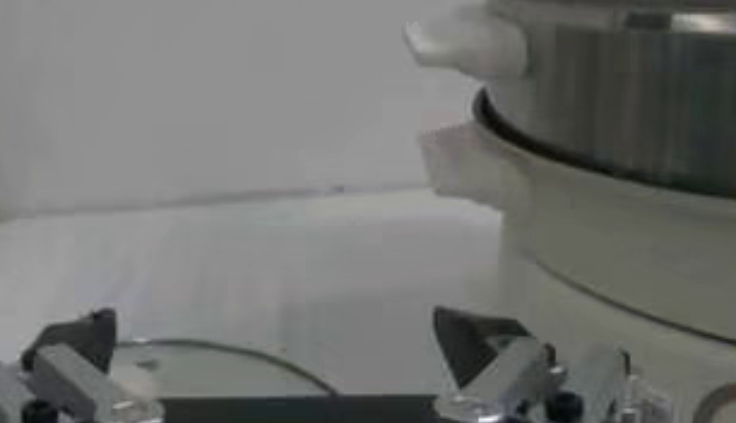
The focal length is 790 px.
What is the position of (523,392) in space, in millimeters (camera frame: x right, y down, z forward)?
(33, 39, 184)

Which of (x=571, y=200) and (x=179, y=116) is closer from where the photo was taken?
(x=571, y=200)

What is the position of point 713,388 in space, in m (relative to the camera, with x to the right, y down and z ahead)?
(0.121, 0.062, 0.313)

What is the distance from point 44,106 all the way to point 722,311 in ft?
1.883

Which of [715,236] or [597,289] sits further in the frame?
[597,289]

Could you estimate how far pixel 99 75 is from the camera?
2.213ft

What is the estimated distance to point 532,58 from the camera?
1.098 feet

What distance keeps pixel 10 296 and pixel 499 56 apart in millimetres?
403

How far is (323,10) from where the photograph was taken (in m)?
0.674

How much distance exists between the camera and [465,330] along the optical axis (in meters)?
0.224

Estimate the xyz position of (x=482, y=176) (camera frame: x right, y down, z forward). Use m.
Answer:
(0.049, -0.016, 0.365)

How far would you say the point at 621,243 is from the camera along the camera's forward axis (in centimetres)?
32.3

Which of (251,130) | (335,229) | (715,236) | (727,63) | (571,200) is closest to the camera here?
(727,63)

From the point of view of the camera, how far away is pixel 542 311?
1.221 feet

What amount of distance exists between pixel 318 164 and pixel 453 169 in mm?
360

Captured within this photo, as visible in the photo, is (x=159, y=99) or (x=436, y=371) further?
(x=159, y=99)

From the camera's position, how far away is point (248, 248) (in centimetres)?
62.9

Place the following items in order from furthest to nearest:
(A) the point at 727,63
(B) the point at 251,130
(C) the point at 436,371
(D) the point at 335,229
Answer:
(B) the point at 251,130
(D) the point at 335,229
(C) the point at 436,371
(A) the point at 727,63

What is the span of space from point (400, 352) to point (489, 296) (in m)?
0.087

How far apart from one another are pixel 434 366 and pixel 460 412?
0.306 m

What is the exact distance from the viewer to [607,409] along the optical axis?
0.577ft

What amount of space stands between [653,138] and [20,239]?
0.542m

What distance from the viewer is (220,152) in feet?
2.338
